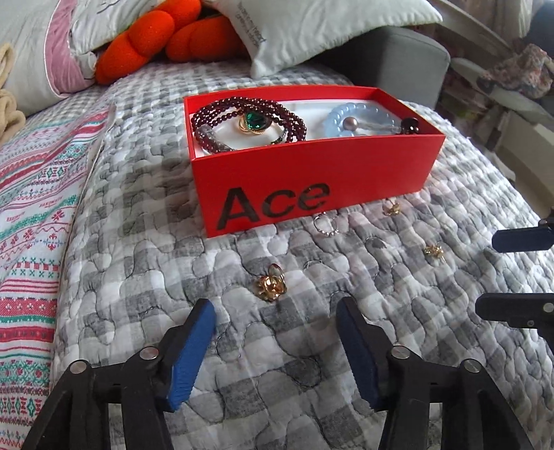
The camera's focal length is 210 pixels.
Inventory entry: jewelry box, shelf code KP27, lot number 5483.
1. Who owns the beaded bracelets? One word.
Unknown
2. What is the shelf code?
It is KP27.
3. What's the distance from my viewpoint to point (81, 221)? Round it.
6in
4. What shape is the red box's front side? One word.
Rectangular
5. Not the pixel distance, the real one: how far is point (333, 390) from the orange plush at (166, 35)? Round it.
29in
6. Estimate depth: point (349, 34). Round it.
13in
7. is the camera less than 44in away from the orange plush at (166, 35)
Yes or no?
Yes
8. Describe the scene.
An open red box holding beaded jewelry sits on a grey quilted bed cover, with a few small shiny pieces of jewelry lying in front of it. Dark gripper fingers reach in from the bottom and right edges. Pillows and an orange stuffed-looking object are in the background, with a patterned cloth on the left.
